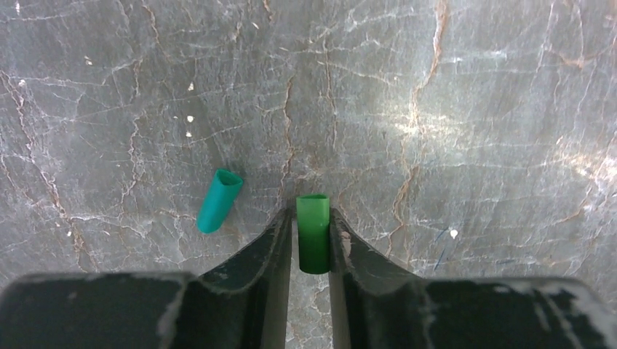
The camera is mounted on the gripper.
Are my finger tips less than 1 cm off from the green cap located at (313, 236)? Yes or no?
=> no
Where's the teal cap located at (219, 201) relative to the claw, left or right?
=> left
